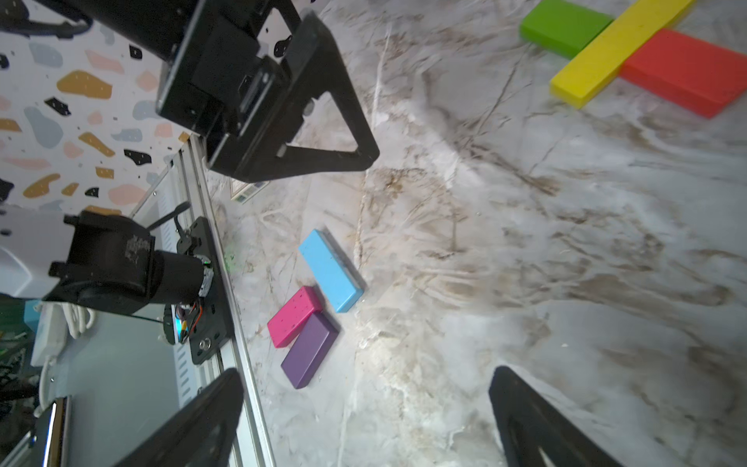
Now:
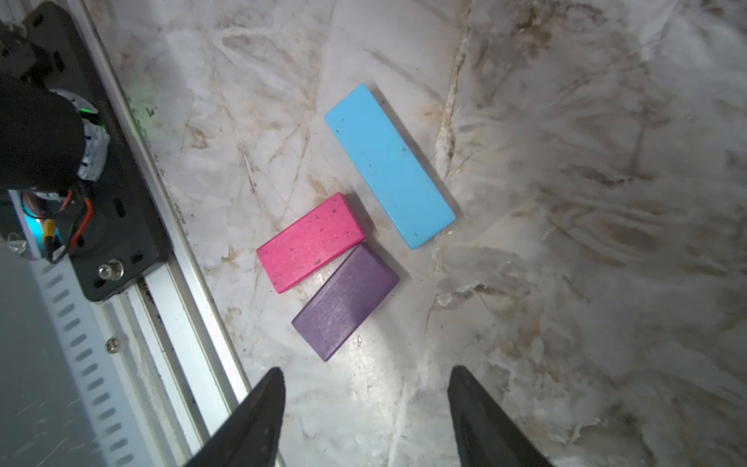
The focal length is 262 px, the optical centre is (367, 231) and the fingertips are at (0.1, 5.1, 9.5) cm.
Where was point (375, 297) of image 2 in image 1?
[321, 345]
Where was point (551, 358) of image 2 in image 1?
[427, 379]
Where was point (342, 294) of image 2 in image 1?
[305, 345]
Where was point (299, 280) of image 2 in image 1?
[285, 338]
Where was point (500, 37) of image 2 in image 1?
[379, 191]
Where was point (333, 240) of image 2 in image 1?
[300, 312]
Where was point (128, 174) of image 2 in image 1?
[219, 291]
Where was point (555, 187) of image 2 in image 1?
[414, 265]
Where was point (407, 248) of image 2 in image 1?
[338, 313]
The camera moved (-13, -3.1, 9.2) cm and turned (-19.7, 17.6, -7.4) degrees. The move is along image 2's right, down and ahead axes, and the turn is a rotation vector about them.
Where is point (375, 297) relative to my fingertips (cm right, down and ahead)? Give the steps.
Same point in image 1: (321, 345)
Lens distortion: small
With the camera's turn undone = (321, 345) rotated by (19.7, -17.6, 7.4) degrees = (228, 243)
Parallax in x = 228 - 375 = -147 px
Pixels from centre = 228 - 367 = -139 px
Depth = (focal length * move right - pixels from centre * move ahead) / parallax = (262 * (-13) - (-139) * 9.2) / (-147) = (-3406 - (-1278.8)) / (-147) = -2127.2 / (-147) = 14.5 cm
Right of the camera ~ 0.4 cm
Down from the camera ~ 3.4 cm
Offset = (right, down, depth) - fingertips = (0.4, 3.4, 14.5) - (0.1, 5.1, 9.5) = (0.3, -1.7, 5.0) cm
Would the fingertips close on that exact spot? no
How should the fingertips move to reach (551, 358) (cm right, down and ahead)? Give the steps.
Same point in image 1: (427, 379)
Lens distortion: small
With the camera's turn undone = (427, 379) rotated by (19.7, -17.6, 7.4) degrees = (331, 275)
Parallax in x = 331 - 551 = -220 px
Pixels from centre = 331 - 367 = -36 px
Depth = (focal length * move right - pixels from centre * move ahead) / parallax = (262 * (-13) - (-36) * 9.2) / (-220) = (-3406 - (-331.2)) / (-220) = -3074.8 / (-220) = 14.0 cm
Right of the camera ~ 9.8 cm
Down from the camera ~ 6.3 cm
Offset = (right, down, depth) - fingertips = (9.8, 6.3, 14.0) - (0.1, 5.1, 9.5) = (9.7, 1.2, 4.5) cm
Would the fingertips close on that exact spot? no
